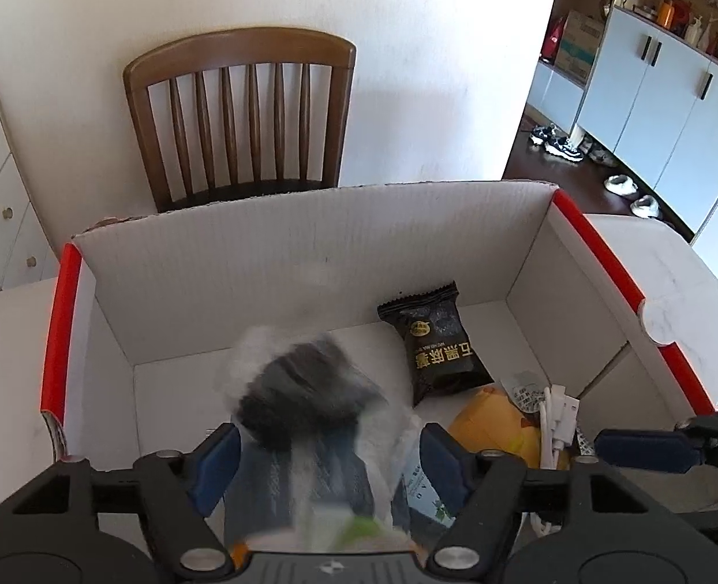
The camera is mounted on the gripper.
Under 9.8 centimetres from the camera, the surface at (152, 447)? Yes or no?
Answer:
No.
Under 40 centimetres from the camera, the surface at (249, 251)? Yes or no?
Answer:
Yes.
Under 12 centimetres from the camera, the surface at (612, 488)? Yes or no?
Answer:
Yes.
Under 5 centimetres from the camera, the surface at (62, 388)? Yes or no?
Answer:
No.
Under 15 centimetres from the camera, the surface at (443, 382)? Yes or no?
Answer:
No.
